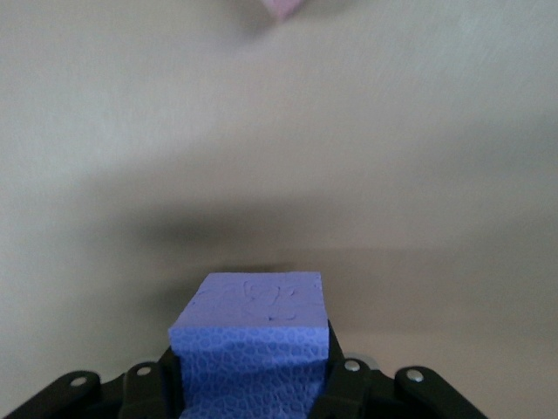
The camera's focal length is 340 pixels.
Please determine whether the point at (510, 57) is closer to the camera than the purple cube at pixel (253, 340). no
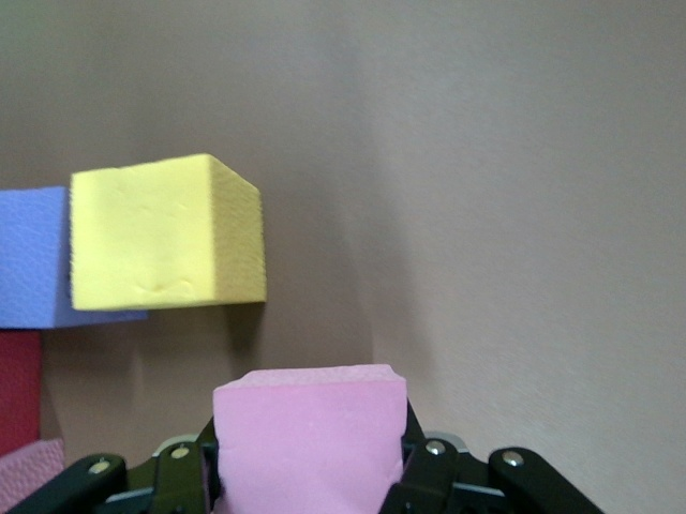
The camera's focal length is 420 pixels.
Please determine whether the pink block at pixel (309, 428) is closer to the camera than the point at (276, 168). yes
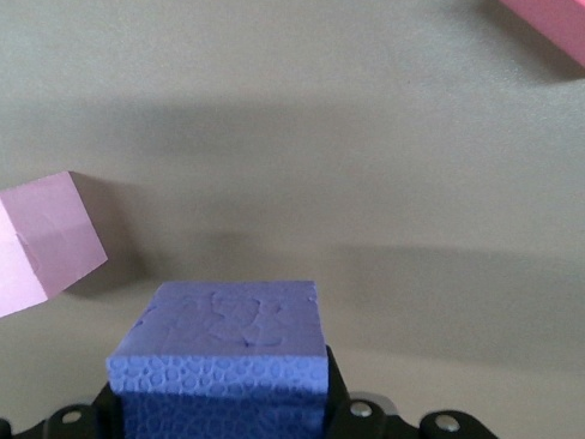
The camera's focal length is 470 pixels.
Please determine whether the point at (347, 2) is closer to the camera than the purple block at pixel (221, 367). no
